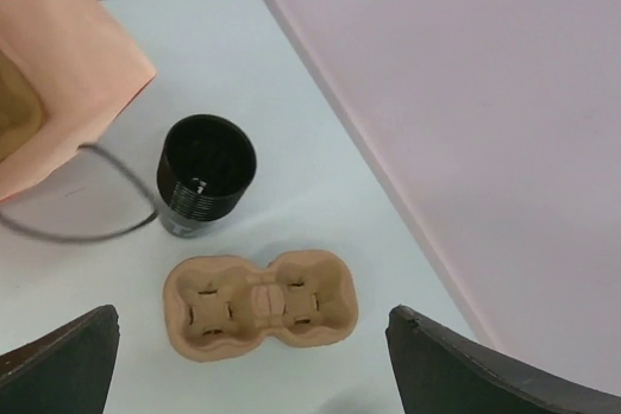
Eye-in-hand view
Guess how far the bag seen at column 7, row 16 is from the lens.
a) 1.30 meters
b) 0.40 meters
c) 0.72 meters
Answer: b
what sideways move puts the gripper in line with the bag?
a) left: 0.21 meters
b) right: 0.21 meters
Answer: a
